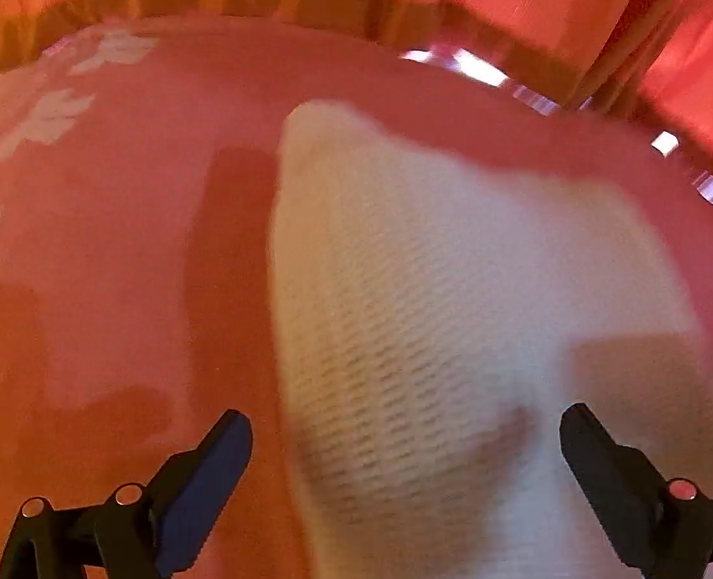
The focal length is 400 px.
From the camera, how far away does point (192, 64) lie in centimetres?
37.1

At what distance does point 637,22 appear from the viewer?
32.6 cm

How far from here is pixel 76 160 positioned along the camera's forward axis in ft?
0.878

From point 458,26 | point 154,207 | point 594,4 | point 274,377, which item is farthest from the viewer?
point 458,26

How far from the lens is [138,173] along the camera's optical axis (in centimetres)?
26.9

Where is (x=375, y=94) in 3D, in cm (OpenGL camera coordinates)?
(1.6, 20.7, -38.7)

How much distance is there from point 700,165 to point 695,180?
0.190ft

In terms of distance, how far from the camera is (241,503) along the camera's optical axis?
16.2 centimetres

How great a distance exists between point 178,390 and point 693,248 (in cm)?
58.7

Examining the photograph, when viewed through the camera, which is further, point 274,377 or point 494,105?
point 494,105

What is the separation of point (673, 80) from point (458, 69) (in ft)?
1.287

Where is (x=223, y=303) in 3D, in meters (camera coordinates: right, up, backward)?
(-0.078, -0.008, -0.223)

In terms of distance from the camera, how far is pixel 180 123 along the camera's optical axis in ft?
1.018

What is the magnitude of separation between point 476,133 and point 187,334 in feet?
1.118

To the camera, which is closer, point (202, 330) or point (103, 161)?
point (202, 330)

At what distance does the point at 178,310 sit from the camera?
21.4 cm

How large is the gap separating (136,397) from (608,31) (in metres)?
0.583

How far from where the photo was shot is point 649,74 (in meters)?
0.443

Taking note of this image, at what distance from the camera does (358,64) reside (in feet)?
1.385

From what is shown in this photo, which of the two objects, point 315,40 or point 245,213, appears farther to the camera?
point 315,40

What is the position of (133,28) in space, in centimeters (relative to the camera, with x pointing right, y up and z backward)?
(-28.0, 31.1, -34.5)

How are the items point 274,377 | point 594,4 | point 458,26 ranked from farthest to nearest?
1. point 458,26
2. point 594,4
3. point 274,377

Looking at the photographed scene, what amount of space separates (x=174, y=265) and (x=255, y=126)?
158mm
